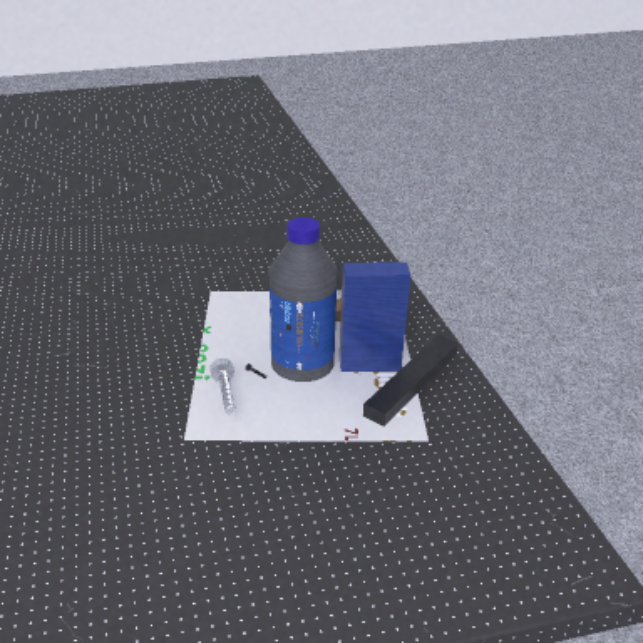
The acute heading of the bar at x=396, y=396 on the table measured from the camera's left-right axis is 54°.
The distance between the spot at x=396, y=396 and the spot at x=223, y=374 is 169 millimeters.
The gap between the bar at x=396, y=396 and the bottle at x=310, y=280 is 63 millimeters.
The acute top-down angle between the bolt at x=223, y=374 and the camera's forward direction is 14°.
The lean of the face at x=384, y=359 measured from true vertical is 0°.
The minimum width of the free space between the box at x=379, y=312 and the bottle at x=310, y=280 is 6 millimeters.
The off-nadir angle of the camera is 56°.
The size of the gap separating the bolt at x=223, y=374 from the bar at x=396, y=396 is 120 millimeters.
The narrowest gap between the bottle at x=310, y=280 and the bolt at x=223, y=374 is 41 millimeters.
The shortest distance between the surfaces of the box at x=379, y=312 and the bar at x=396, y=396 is 7 millimeters.
